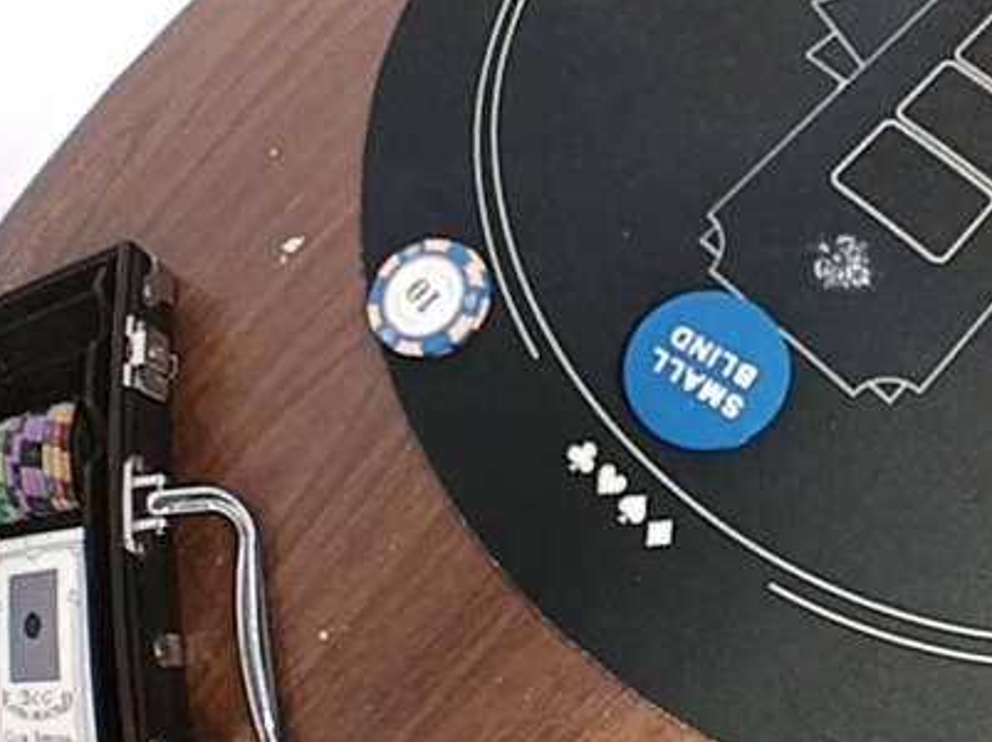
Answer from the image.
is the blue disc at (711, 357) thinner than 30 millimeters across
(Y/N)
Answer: N
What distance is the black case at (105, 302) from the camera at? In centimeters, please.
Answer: The black case at (105, 302) sits about 26.3 centimeters away.
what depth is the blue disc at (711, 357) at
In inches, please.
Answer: 9.6 inches, roughly.
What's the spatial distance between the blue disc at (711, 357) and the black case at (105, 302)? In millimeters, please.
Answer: The distance is about 213 millimeters.
